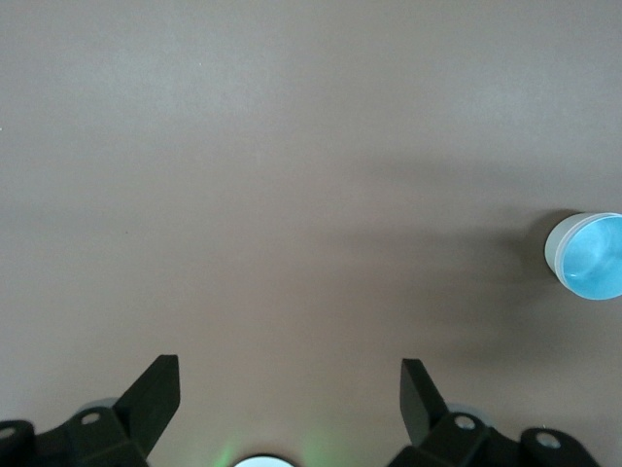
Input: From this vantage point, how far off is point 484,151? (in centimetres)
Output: Looks like 51.3 centimetres.
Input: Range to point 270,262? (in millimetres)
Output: About 556 millimetres.
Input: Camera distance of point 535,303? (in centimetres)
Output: Its depth is about 57.8 centimetres.
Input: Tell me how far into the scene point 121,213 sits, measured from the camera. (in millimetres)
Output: Point 121,213 sits about 534 millimetres away.
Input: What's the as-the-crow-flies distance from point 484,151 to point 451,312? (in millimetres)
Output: They're about 245 millimetres apart.
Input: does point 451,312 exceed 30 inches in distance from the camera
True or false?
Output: False
